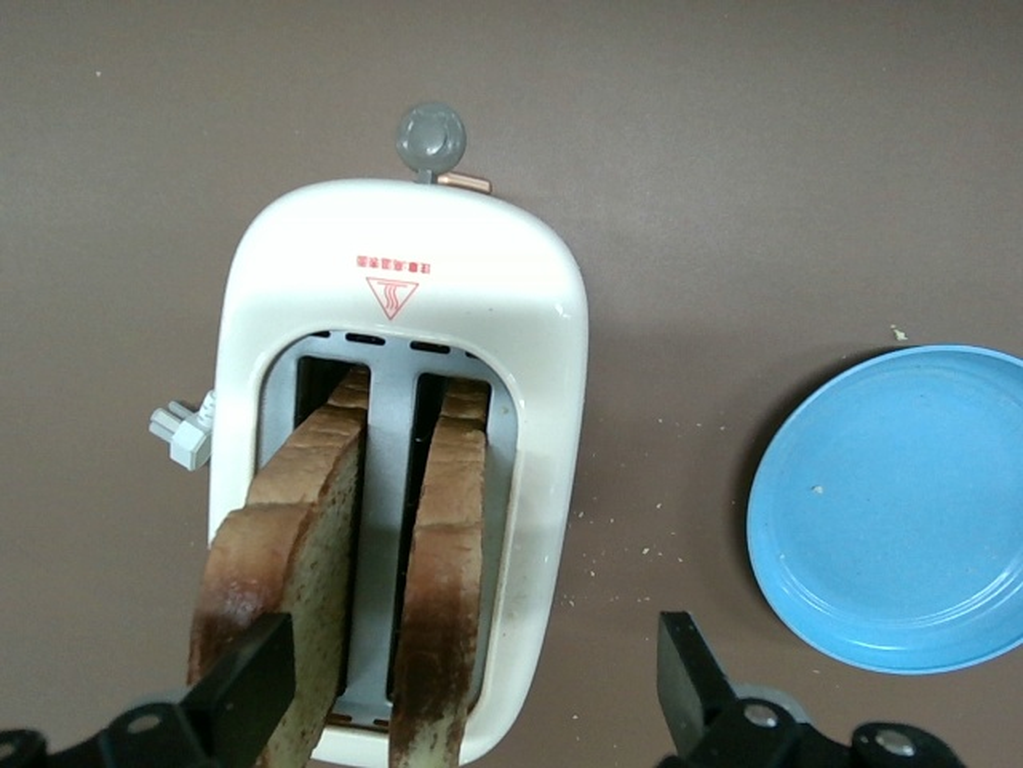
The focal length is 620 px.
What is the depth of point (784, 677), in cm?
39.9
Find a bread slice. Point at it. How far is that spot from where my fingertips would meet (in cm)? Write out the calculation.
Where the fingertips would meet: pixel (478, 625), depth ≈ 16.4 cm
Bread slice: pixel (435, 660), depth ≈ 14.3 cm
Ahead = object depth - fingertip depth = 14.3 - 16.4 = -2.1 cm
Right of the fingertips ≈ -0.9 cm
Down from the fingertips ≈ 0.0 cm
Straight-line distance = sqrt(ahead^2 + right^2 + down^2) = sqrt((-2.1)^2 + (-0.9)^2 + 0.0^2) = 2.3 cm
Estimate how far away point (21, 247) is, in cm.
36.2
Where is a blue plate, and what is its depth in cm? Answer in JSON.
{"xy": [886, 520], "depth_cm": 36.8}
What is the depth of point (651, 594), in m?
0.391
